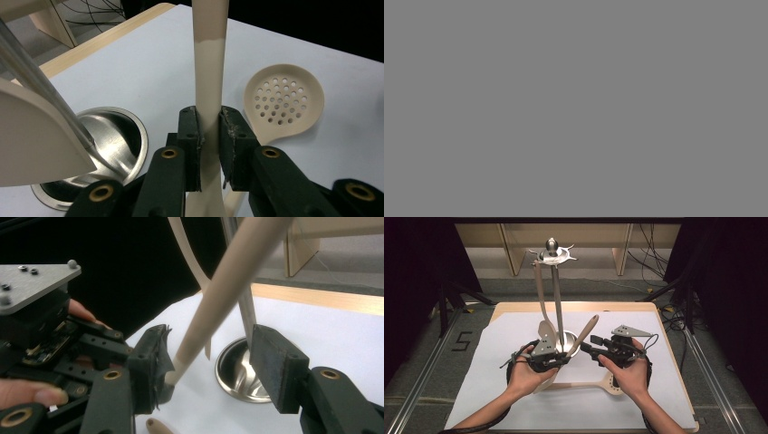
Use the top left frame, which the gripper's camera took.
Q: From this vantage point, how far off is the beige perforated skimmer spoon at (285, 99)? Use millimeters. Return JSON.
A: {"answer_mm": 273}
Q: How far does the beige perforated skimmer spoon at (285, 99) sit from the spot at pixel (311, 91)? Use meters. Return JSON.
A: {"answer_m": 0.034}
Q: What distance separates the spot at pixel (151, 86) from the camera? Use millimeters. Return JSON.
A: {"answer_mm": 336}
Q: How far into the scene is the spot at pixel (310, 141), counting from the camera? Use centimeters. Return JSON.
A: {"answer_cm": 26.3}
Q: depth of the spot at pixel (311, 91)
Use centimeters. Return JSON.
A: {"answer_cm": 26.2}
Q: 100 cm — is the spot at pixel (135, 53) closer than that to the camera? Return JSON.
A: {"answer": true}
